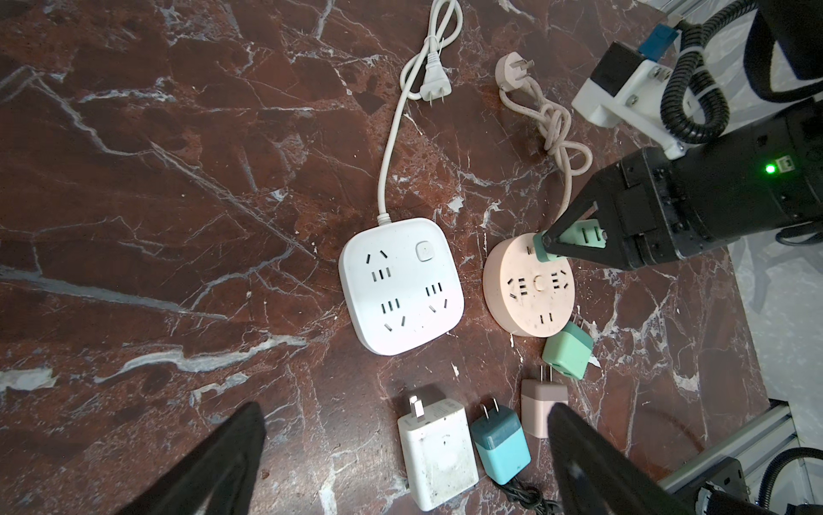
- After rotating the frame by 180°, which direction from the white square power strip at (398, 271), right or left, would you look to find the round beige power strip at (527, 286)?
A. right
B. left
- B. left
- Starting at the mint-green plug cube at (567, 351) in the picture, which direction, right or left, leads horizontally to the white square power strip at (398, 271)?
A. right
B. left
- B. left
